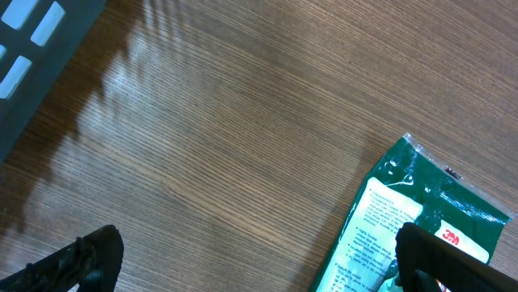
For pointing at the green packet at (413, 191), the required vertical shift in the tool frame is down.
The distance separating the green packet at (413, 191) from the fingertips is 19 centimetres.
